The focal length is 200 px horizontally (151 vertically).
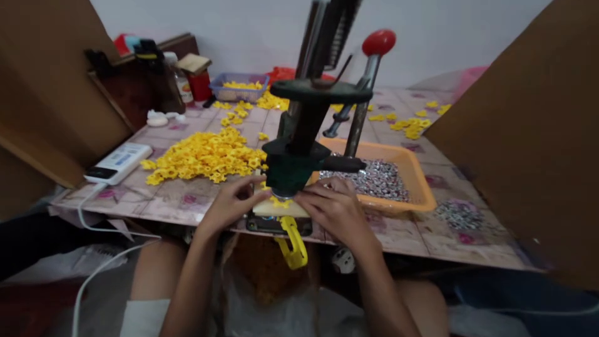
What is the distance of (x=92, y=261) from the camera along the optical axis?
678 millimetres

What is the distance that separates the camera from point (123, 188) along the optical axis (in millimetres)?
344

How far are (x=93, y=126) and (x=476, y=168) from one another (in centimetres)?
84.2

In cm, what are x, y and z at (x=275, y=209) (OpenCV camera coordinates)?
(-4.3, 9.4, 33.7)

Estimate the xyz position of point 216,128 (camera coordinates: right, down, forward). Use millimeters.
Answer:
(-256, -165, 564)

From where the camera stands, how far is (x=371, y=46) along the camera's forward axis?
0.26 metres

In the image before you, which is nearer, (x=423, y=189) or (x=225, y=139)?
(x=423, y=189)

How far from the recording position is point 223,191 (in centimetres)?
30.9

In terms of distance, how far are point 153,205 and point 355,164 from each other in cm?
37.3

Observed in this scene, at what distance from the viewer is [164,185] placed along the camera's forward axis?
0.37 metres

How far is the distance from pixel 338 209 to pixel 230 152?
0.928 feet

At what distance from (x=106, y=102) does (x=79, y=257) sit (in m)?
0.88

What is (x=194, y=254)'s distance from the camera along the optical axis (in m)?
0.28

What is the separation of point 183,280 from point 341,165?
0.33m

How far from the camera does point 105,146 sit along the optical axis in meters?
0.39

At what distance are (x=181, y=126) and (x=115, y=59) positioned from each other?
25.1 centimetres

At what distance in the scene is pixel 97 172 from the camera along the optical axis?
327mm

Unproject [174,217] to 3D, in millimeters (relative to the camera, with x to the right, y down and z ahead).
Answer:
(-232, 121, 325)

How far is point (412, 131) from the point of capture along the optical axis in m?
0.69
